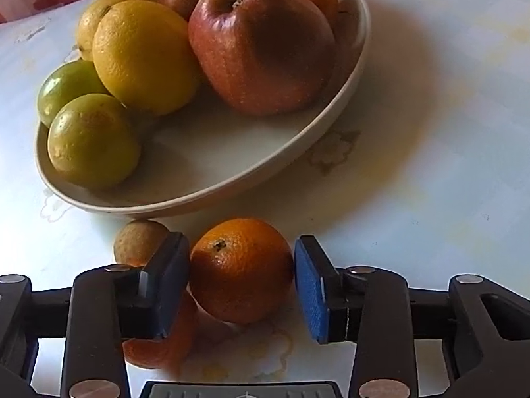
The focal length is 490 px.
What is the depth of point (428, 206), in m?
0.180
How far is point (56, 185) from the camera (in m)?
0.235
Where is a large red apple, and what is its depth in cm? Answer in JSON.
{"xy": [261, 44], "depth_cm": 20.8}
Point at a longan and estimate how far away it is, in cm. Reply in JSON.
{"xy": [140, 242], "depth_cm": 17.8}
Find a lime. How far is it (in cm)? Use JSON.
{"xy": [94, 140], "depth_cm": 23.1}
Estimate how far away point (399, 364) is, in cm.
6.4
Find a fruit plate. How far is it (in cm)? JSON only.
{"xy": [348, 68], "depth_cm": 22.7}
